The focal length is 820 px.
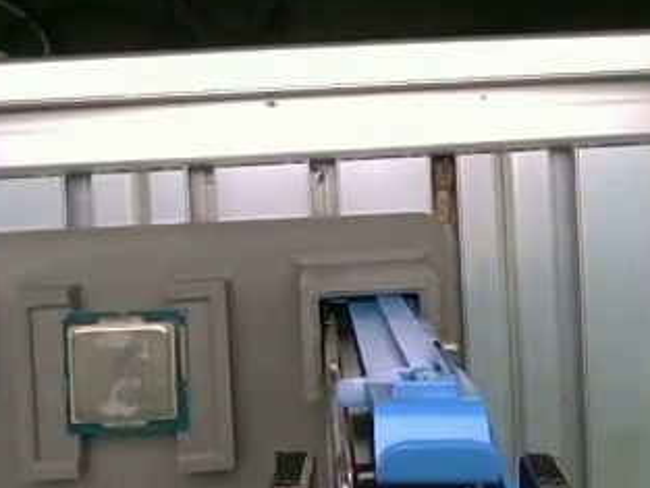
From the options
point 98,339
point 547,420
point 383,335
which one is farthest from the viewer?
point 547,420

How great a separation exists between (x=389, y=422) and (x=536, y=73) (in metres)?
0.17

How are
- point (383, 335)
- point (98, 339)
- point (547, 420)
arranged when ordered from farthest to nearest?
point (547, 420), point (98, 339), point (383, 335)

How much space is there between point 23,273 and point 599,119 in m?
0.19

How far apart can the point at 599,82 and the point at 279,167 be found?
0.363ft

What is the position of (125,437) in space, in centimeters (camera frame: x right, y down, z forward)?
(-6.3, 6.0, 27.0)

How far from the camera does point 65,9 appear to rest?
108.8cm

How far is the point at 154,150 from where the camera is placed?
0.27m

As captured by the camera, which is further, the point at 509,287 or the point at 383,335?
the point at 509,287

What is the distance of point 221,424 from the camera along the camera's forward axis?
0.26 m

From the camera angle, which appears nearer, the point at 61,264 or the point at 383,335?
the point at 383,335

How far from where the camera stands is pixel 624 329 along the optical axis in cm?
27.6

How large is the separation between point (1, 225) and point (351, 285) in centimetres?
12.0

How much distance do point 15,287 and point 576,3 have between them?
3.250 feet

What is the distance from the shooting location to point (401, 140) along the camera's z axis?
0.27 metres

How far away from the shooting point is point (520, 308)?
0.28m

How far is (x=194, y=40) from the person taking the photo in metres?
1.09

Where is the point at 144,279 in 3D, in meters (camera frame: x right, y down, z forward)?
(-0.056, 0.011, 0.263)

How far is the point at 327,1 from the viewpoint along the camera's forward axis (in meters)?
1.08

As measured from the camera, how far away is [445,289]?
10.63 inches

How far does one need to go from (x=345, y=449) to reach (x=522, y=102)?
0.560 feet

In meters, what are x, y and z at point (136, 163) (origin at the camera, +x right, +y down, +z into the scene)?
(-0.061, -0.027, 0.270)
